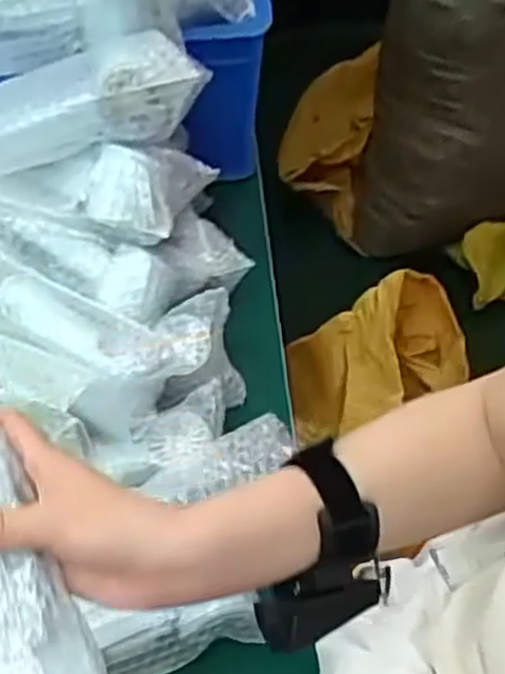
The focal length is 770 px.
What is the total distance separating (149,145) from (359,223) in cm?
114.6

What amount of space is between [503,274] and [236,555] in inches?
56.45

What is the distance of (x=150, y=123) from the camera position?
61.7 centimetres

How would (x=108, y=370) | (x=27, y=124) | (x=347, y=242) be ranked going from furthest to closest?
1. (x=347, y=242)
2. (x=27, y=124)
3. (x=108, y=370)

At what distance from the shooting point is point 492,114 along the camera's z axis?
155.8cm

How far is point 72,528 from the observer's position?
336 millimetres

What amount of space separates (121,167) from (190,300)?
0.364 feet

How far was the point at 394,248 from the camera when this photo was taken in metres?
1.73

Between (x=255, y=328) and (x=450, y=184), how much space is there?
1.05m

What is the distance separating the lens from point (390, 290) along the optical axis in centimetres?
103.1

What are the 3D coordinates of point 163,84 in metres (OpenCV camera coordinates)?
(-0.065, -0.168, 0.595)

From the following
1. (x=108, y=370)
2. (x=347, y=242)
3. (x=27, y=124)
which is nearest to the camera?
(x=108, y=370)

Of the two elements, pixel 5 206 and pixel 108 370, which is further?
pixel 5 206

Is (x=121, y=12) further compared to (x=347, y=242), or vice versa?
(x=347, y=242)

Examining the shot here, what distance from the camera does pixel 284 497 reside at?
14.44 inches

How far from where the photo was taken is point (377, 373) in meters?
1.01

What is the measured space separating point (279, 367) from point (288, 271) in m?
0.99

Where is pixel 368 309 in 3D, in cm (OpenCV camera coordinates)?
(15.0, -2.7, 106.1)

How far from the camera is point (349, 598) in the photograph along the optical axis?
0.40 metres

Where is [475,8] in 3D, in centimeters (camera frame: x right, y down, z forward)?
(35.2, -50.2, 143.1)

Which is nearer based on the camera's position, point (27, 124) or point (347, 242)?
point (27, 124)

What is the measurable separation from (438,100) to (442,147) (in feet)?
0.27

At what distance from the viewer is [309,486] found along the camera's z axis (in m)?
0.37
